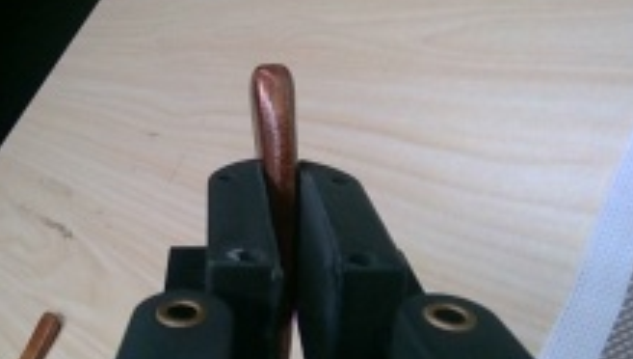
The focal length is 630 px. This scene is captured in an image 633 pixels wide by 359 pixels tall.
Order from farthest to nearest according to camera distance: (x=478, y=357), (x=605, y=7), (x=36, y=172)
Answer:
(x=36, y=172) > (x=605, y=7) > (x=478, y=357)

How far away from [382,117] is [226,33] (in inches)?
6.24

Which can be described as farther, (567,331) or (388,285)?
(567,331)

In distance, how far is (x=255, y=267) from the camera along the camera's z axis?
75mm

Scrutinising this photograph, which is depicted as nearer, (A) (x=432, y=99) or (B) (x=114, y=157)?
(A) (x=432, y=99)

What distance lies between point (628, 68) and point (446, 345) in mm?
198

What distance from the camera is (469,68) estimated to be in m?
0.272

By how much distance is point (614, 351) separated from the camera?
0.188 meters

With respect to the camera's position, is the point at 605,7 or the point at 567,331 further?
the point at 605,7

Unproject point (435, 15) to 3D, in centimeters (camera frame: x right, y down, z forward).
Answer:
(5.3, -7.6, 30.0)

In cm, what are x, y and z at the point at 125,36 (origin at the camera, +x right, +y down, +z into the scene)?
(-15.5, -11.7, 49.2)

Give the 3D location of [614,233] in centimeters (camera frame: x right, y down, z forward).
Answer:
(8.8, 1.6, 20.5)

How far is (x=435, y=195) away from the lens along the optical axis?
24.8 centimetres

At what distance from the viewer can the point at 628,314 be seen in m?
0.191

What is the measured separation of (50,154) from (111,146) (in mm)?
82

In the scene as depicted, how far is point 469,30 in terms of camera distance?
0.930ft

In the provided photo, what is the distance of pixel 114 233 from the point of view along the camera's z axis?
1.167ft

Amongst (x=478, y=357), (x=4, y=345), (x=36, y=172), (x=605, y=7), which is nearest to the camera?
(x=478, y=357)

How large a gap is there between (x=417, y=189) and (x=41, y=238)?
0.268m

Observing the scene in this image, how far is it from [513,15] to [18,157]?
0.397 m

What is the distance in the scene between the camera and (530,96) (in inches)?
9.76

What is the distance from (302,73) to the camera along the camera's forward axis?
0.334 m
